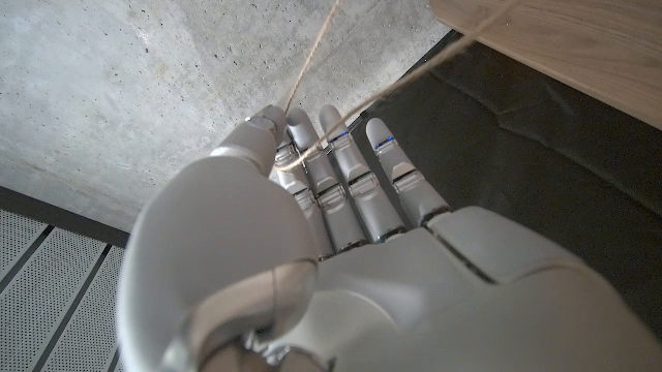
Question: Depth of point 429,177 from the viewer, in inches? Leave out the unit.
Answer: 19.6

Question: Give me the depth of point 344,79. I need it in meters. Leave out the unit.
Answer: 0.815

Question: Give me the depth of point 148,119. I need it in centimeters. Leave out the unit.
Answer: 80.6

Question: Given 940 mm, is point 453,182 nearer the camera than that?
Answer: Yes.

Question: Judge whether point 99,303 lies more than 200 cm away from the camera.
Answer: No.

